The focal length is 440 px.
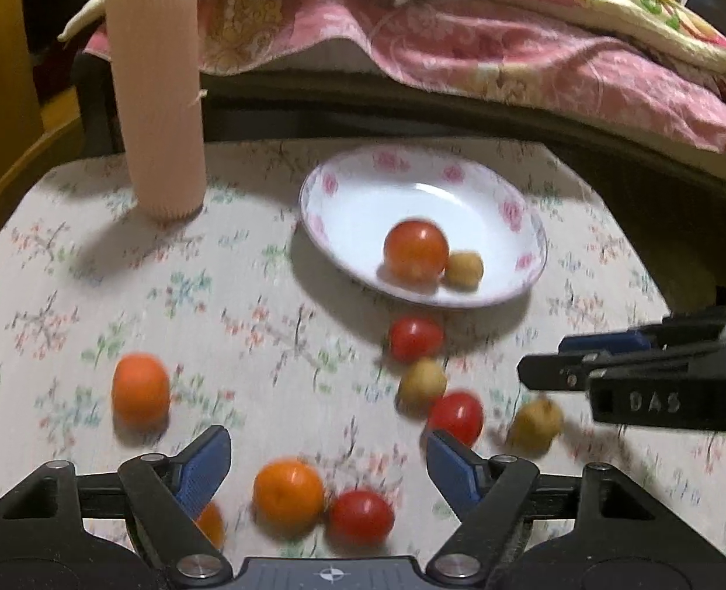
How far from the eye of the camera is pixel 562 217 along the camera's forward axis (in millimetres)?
386

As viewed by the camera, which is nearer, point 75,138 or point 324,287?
point 324,287

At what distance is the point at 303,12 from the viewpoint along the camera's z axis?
28.8 centimetres

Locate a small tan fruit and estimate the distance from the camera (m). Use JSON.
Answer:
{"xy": [462, 270], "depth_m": 0.283}

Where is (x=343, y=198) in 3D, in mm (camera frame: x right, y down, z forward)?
(-15, -75, 335)

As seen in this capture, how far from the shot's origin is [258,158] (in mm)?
366

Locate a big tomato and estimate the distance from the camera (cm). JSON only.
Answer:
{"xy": [416, 250], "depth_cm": 26.7}

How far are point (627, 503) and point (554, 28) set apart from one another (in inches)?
17.16

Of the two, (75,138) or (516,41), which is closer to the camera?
(516,41)

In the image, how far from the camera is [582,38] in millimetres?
352

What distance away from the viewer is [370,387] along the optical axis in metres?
0.242

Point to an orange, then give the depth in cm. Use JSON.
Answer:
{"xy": [289, 495], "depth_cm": 17.0}

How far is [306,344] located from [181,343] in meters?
0.075

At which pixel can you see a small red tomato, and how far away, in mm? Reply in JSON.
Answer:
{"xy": [360, 517], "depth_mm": 170}

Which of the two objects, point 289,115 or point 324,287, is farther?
point 289,115

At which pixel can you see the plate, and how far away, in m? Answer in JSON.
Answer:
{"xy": [333, 217], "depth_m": 0.318}

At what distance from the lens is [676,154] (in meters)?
0.411

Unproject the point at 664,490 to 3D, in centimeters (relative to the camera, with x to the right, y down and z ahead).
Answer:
(19.9, 11.9, 21.1)

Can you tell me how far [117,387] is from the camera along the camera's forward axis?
0.182 metres

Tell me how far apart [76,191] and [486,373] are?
1.204 feet

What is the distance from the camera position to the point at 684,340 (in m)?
0.175

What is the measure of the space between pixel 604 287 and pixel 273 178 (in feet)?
0.972
